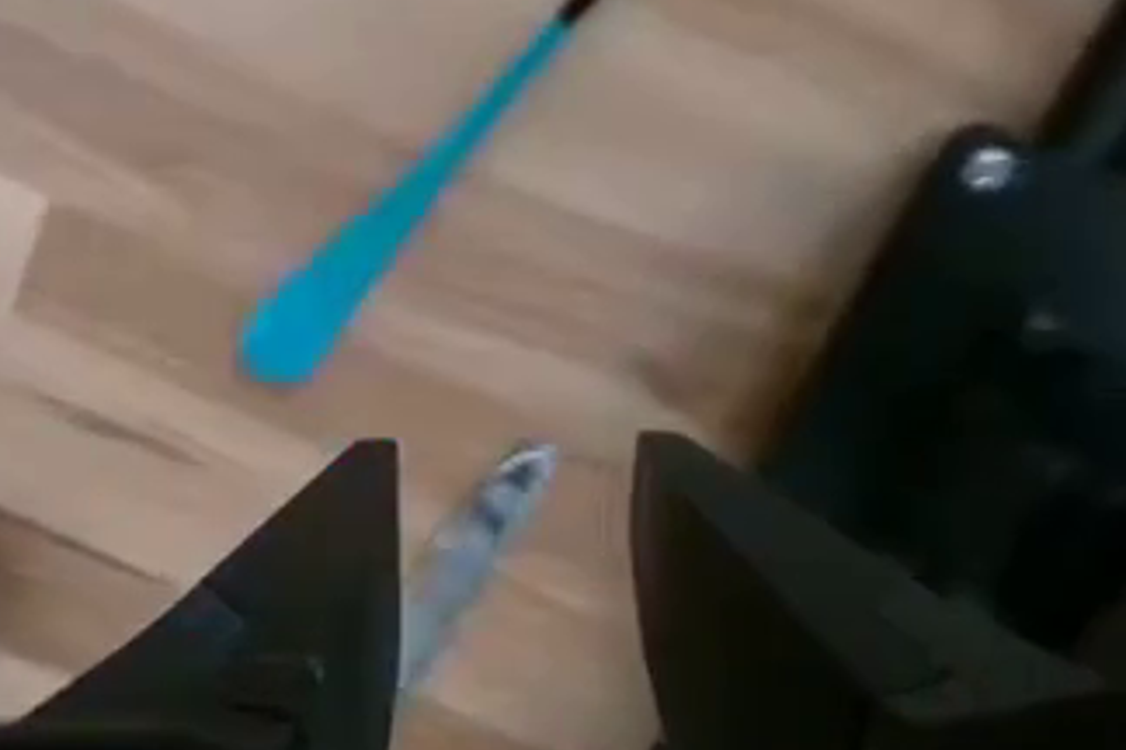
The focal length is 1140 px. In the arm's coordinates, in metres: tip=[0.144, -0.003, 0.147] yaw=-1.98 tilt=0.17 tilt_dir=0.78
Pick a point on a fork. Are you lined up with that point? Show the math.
Fork: pixel (484, 130)
Going straight down, the gripper lands at: (554, 168)
Gap right in the image: about -0.017 m
Gap up in the image: about 0.008 m
Image right, in the arm's axes = (cos(yaw), sin(yaw)) = (cos(-1.98), sin(-1.98)) = (-0.398, -0.917)
Image up, in the arm's axes = (-sin(yaw), cos(yaw)) = (0.917, -0.398)
Move = gap right * image right + gap up * image up = -0.017 * (-0.398, -0.917) + 0.008 * (0.917, -0.398) = (0.014, 0.012) m
New position = tip + move = (0.144, -0.003) + (0.014, 0.012) = (0.158, 0.009) m
Distance to move = sqrt(0.014^2 + 0.012^2) = 0.018 m
Lined up (within 0.02 m)? 0.018 < 0.02, so yes
